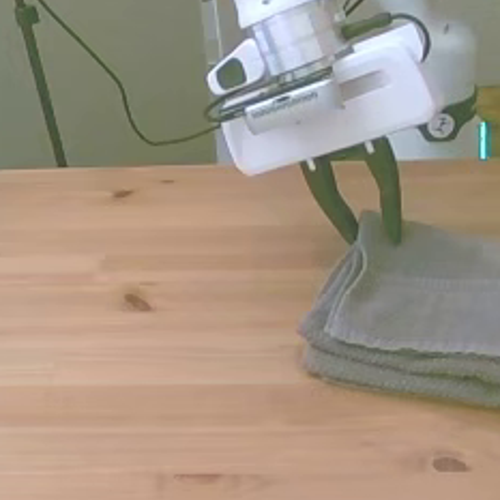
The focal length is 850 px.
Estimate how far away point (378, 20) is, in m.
0.692
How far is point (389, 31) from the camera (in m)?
0.694
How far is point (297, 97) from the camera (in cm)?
73.5
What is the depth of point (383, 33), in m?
0.696
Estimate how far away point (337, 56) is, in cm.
70.5
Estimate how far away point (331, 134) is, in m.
0.733
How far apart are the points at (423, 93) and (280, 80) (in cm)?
12.8
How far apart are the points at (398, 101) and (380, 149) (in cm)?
4.9
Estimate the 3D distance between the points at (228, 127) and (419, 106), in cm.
17.9
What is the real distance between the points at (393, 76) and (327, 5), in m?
0.080
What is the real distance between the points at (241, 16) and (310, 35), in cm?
6.3
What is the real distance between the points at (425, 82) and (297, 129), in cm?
12.4
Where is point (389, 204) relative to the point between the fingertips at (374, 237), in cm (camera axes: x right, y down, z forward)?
1.1, -2.9, -3.1
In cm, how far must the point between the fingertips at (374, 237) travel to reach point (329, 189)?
6.1
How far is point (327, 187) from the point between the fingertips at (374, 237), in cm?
6.4
